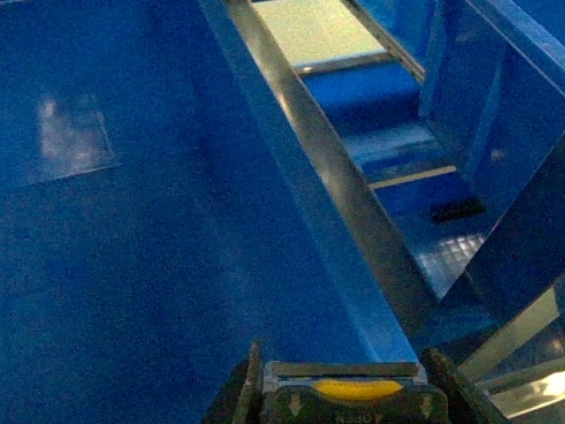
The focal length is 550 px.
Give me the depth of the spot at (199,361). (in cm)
Roughly 38.8 cm from the viewpoint.
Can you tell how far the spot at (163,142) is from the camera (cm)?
I'd estimate 52.7 cm.
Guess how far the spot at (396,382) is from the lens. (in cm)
That's 8.3 cm.
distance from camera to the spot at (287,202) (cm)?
That's 28.1 cm.
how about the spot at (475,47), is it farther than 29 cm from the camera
yes
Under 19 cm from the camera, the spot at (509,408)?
no
